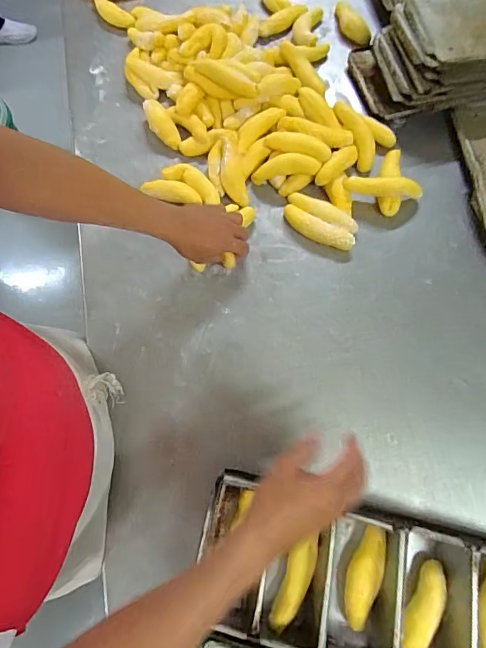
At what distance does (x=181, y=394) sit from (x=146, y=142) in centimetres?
47.3

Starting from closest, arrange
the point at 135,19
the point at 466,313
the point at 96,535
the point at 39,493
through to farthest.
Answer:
1. the point at 39,493
2. the point at 96,535
3. the point at 466,313
4. the point at 135,19

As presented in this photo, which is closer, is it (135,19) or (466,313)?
(466,313)

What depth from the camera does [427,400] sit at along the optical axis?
24.27 inches

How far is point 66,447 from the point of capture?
37.7cm

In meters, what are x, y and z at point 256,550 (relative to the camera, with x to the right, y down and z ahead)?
(0.010, 0.210, 0.395)

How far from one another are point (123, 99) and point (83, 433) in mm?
660

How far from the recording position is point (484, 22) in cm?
70.5

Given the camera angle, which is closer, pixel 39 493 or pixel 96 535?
pixel 39 493

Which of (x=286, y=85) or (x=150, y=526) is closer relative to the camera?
(x=150, y=526)

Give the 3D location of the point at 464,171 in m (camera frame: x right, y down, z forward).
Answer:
(0.393, -0.278, 0.713)

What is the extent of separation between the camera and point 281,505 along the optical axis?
41.2 cm

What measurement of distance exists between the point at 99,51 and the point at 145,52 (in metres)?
0.10

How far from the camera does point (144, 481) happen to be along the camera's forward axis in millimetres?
584

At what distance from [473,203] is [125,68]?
693mm

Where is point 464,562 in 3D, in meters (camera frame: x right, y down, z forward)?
(0.271, 0.292, 0.532)

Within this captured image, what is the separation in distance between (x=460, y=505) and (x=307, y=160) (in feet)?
1.84

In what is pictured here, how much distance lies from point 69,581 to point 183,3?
1086 mm

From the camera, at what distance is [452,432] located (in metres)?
0.61

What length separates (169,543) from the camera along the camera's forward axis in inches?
22.64

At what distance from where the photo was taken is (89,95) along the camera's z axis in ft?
2.51

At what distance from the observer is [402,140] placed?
0.75 m

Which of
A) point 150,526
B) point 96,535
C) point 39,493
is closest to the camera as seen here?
point 39,493
